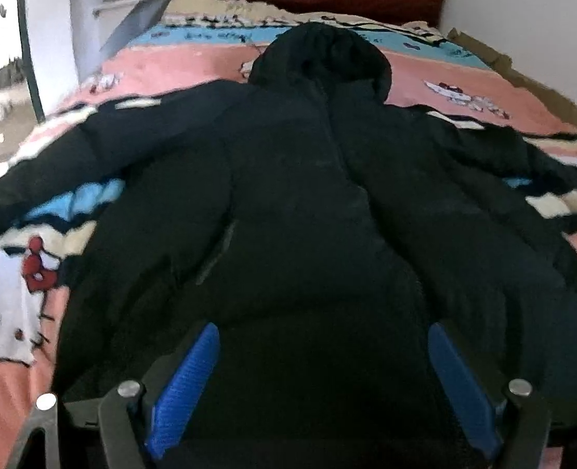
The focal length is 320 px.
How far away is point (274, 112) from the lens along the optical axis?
42.7 cm

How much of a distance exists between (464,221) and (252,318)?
218 mm

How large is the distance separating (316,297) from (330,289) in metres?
0.011

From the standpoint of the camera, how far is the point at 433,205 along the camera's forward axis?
0.292 metres

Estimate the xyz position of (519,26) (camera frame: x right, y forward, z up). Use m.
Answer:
(0.933, 0.853, 0.893)

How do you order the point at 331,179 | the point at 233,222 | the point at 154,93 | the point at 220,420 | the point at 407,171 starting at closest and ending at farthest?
1. the point at 220,420
2. the point at 233,222
3. the point at 331,179
4. the point at 407,171
5. the point at 154,93

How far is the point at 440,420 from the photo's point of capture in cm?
12.9

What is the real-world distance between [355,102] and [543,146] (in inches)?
20.85

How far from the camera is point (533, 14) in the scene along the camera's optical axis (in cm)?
75.0

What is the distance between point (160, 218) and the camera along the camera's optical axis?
245 millimetres

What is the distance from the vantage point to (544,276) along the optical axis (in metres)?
0.207

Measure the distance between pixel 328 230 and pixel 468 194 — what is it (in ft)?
0.671

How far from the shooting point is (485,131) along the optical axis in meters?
0.446

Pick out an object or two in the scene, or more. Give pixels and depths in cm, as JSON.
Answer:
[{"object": "black hooded puffer jacket", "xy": [318, 209], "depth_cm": 26.4}]

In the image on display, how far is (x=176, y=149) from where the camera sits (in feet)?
1.130

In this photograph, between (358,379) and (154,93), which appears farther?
(154,93)

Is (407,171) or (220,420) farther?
(407,171)

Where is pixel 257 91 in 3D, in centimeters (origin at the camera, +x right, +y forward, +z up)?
(-5.3, 45.5, 22.0)
